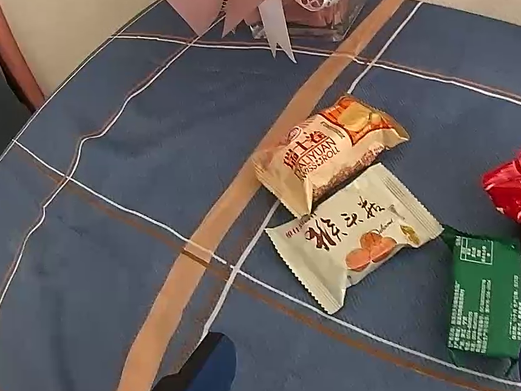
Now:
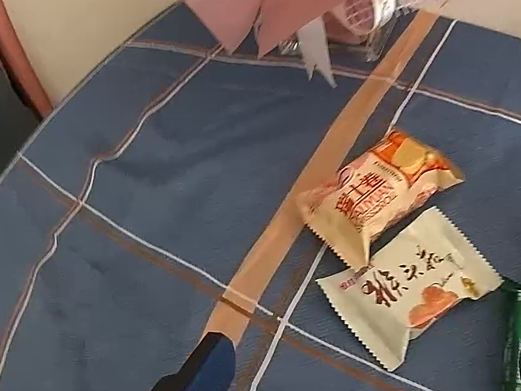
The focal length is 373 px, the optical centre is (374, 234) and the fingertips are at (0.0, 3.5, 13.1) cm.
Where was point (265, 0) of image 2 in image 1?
out of view
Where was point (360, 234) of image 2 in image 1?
[304, 184]
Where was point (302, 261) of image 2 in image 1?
[256, 215]
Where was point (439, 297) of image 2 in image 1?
[377, 242]
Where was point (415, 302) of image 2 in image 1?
[353, 246]
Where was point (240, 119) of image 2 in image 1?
[211, 96]
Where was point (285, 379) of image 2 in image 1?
[233, 322]
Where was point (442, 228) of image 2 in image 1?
[385, 182]
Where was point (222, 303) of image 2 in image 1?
[184, 255]
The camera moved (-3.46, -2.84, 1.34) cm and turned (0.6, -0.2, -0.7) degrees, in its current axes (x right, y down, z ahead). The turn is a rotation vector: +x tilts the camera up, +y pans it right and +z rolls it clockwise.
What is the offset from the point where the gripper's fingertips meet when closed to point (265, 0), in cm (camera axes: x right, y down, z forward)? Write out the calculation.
Match in image 1: out of view, so can't triangulate
Depth by eye ≈ 23.2 cm
Right of the camera ≈ -8.2 cm
Down from the camera ≈ -17.6 cm
From the fingertips = (right, down, depth) − fingertips = (-8.2, -17.6, 23.2) − (0.0, 3.5, 13.1) = (-8.2, -21.1, 10.1) cm
Between the fingers? no
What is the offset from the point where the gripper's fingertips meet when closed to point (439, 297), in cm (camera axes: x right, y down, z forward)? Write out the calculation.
Match in image 1: (377, 242)
Lens distortion: small
With the camera's turn undone = (377, 242) rotated by (-0.6, 0.2, 0.7) degrees = (378, 246)
Parallax in x = 378 − 439 = -61 px
Pixels from centre = 378 − 374 = 4 px
Depth = (focal length × move right − pixels from centre × move ahead) ÷ parallax = (373 × (-3.46) − 4 × 1.34) ÷ (-61) = (-1290.58 − 5.36) ÷ (-61) = -1295.94 ÷ (-61) = 21.2 cm
Right of the camera = (x − centre x) × depth ÷ focal length = (439 − 374) × 21.2 ÷ 373 = 3.7 cm
Down from the camera = (y − centre y) × depth ÷ focal length = (297 − 234) × 21.2 ÷ 373 = 3.6 cm
From the fingertips = (right, down, depth) − fingertips = (3.7, 3.6, 21.2) − (0.0, 3.5, 13.1) = (3.7, 0.1, 8.1) cm
Between the fingers? no
